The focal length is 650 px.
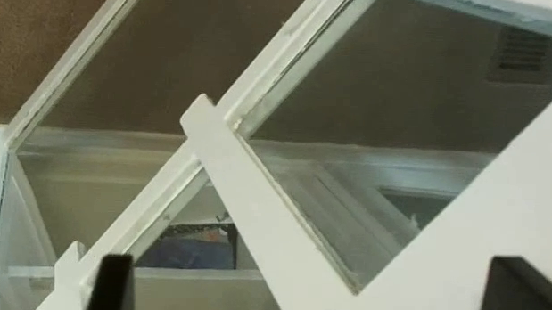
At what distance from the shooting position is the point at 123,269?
14.1cm

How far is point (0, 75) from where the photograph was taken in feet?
3.25

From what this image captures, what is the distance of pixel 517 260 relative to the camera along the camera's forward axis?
16.0cm

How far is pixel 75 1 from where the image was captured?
0.99 meters

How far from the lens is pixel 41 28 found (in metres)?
0.99
